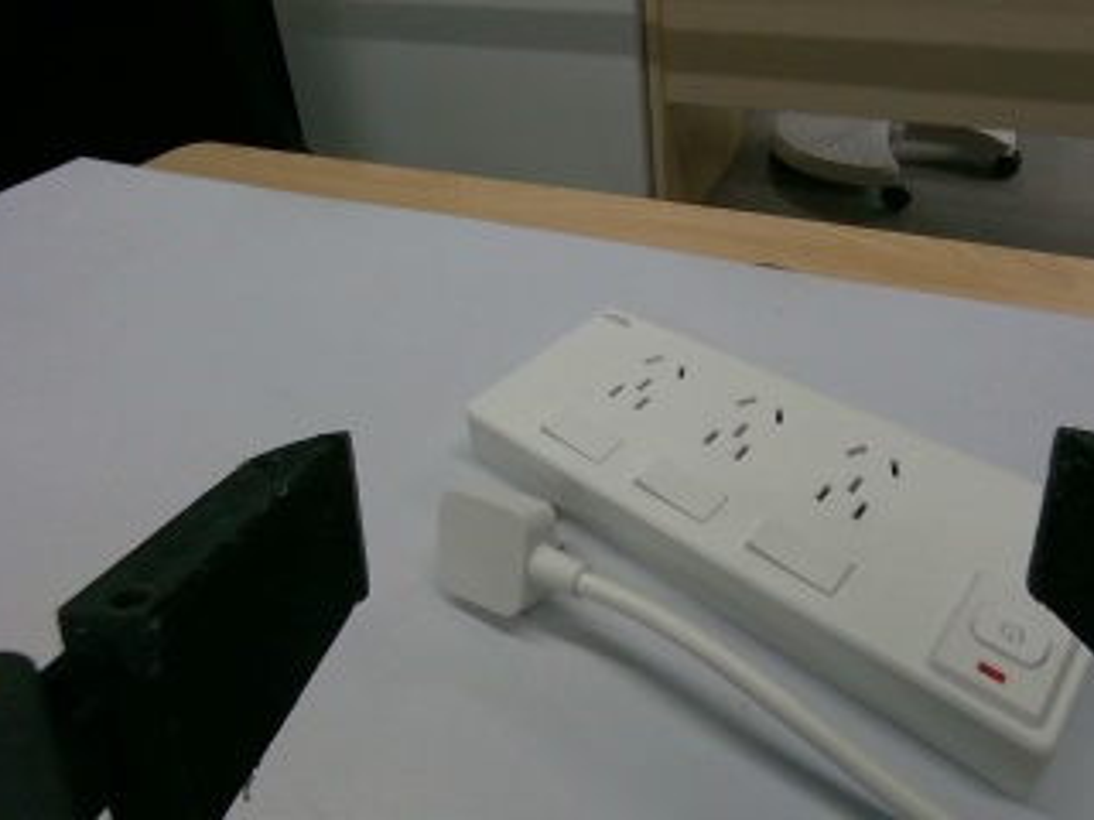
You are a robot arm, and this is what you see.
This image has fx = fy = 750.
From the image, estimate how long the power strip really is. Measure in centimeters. 20.8 cm.
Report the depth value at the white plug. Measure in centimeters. 22.6 cm.
